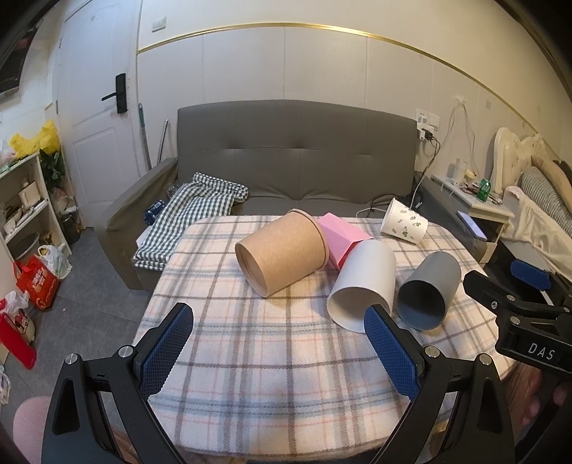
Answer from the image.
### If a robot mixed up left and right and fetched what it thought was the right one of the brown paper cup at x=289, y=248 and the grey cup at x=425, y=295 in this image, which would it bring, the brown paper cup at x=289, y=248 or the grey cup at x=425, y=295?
The brown paper cup.

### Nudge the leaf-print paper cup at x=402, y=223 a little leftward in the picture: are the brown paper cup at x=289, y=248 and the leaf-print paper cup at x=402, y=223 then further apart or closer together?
Closer together.

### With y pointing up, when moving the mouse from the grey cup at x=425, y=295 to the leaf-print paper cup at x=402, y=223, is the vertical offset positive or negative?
Positive.

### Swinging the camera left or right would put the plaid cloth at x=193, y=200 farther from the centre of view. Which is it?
Right.

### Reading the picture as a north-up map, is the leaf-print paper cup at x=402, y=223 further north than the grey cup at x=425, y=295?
Yes.

